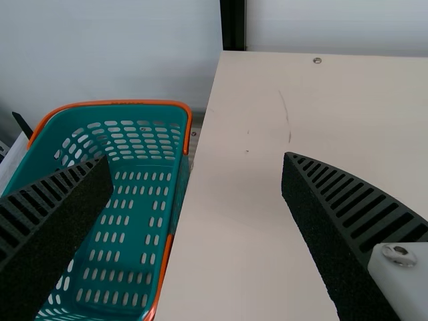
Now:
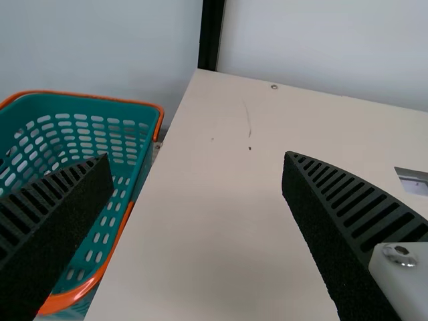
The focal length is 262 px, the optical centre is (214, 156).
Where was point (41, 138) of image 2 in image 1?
[80, 150]
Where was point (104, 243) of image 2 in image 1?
[155, 244]
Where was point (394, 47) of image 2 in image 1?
out of view
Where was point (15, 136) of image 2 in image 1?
[55, 156]
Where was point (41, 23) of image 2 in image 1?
[54, 22]
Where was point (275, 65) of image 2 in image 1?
[316, 27]
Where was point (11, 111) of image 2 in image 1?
[46, 135]
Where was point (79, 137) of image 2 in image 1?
[115, 141]
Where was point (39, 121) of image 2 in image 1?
[74, 135]
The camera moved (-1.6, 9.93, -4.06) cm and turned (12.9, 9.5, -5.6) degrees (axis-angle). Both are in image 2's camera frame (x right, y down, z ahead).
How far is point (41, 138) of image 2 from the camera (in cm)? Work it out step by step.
In image 1: (80, 150)
Lens distortion: small
Corrected for the turn = (80, 150) rotated by (-12.9, -9.5, 5.6) degrees = (15, 195)
Disparity in y = 195 - 138 = 57 px
Pixels from centre = 195 - 156 = 39 px
Depth = (focal length * move down - pixels from centre * move ahead) / disparity = (262 * 9.93 - 39 * (-4.06)) / 57 = (2601.66 - (-158.34)) / 57 = 2760 / 57 = 48.4 cm
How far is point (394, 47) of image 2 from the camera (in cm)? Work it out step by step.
In image 1: out of view, so can't triangulate
Depth by eye: about 52.8 cm
